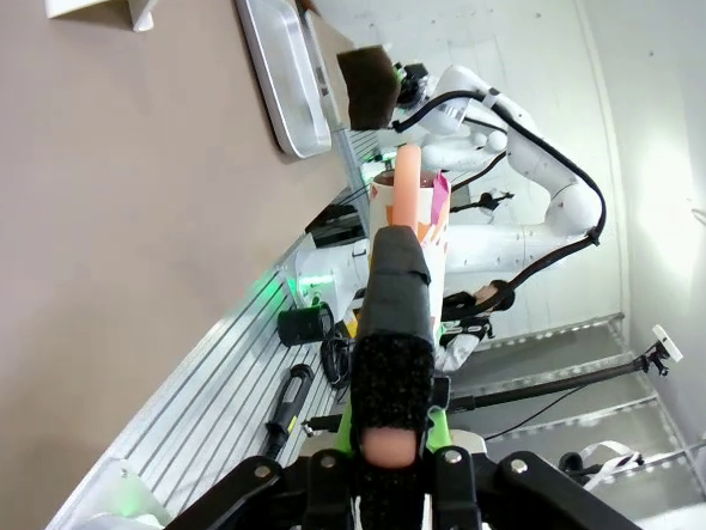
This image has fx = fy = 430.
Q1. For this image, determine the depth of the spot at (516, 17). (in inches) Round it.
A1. 121 inches.

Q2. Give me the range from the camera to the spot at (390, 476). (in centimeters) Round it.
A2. 10 centimeters.

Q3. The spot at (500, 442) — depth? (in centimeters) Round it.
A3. 304 centimeters.

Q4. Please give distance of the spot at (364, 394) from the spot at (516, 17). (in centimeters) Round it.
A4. 391 centimeters.

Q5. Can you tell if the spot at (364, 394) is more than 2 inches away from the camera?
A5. Yes.

